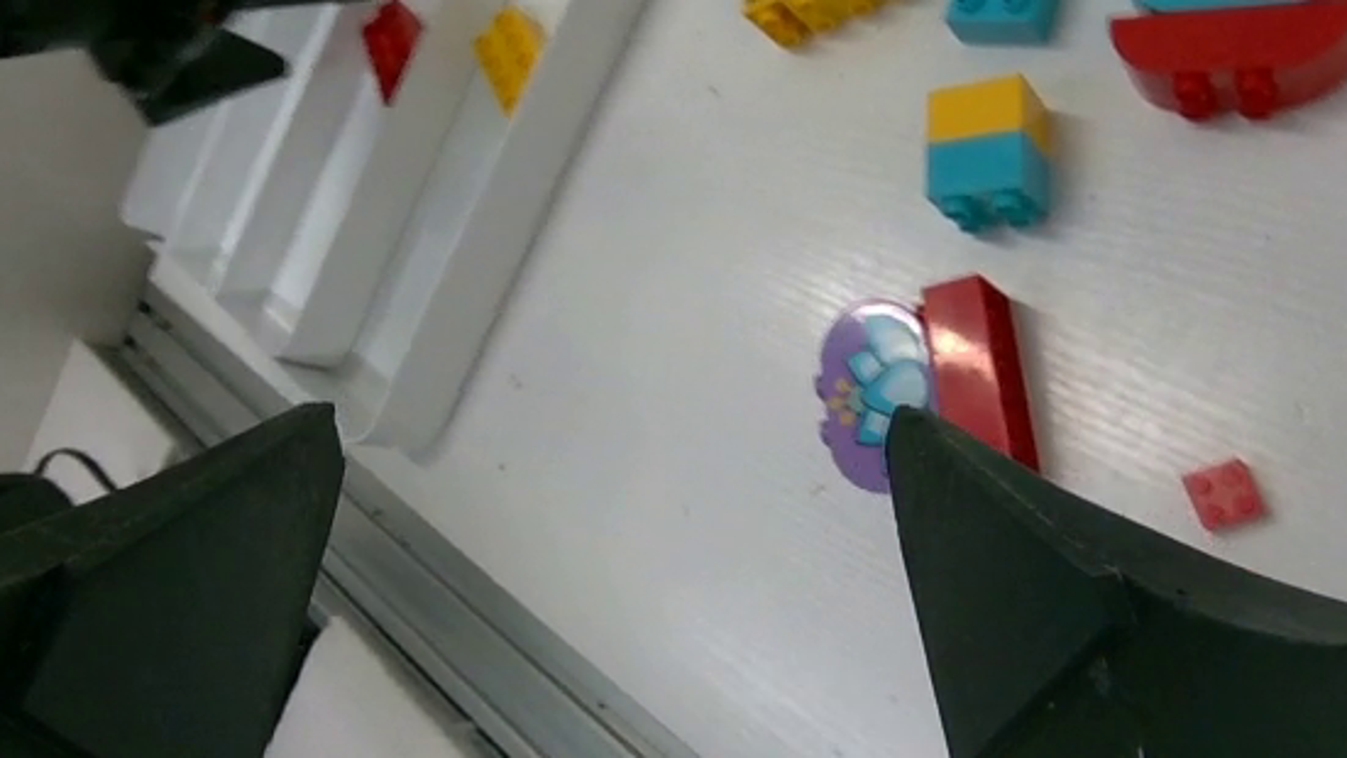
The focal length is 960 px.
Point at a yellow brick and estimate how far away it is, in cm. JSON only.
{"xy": [993, 106], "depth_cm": 30.6}
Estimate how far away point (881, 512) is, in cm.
33.0
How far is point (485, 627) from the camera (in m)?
0.442
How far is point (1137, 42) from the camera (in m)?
0.284
